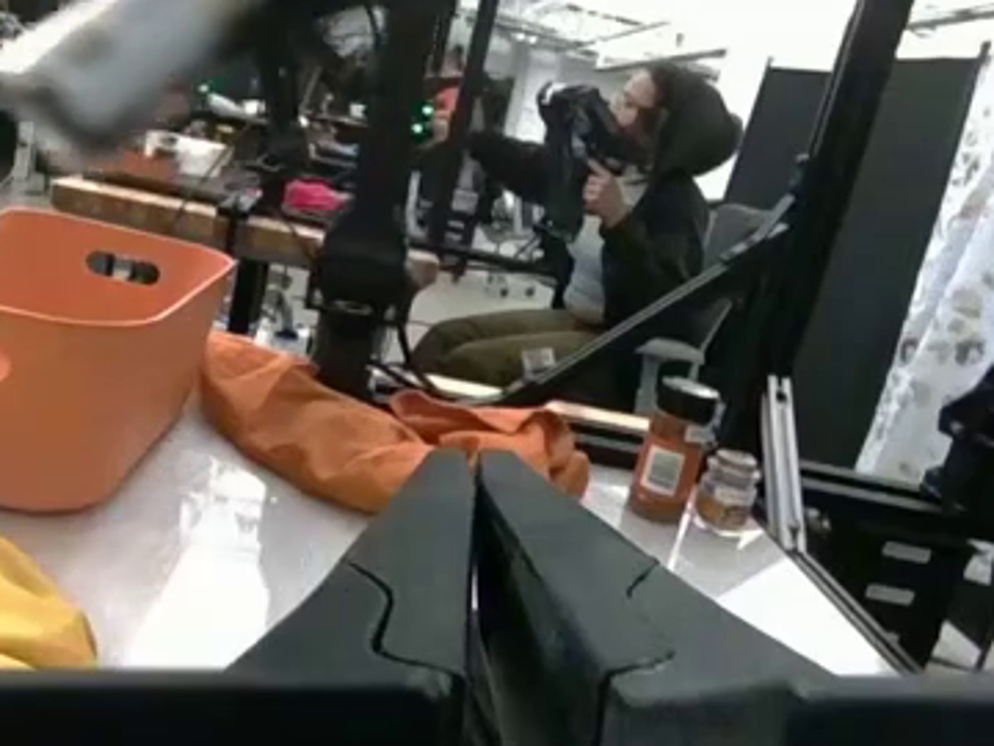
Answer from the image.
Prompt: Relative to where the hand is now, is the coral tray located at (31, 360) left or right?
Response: left

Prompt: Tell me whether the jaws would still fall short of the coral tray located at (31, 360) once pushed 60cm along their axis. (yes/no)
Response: no

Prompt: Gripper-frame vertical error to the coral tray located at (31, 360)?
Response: down 10.7cm

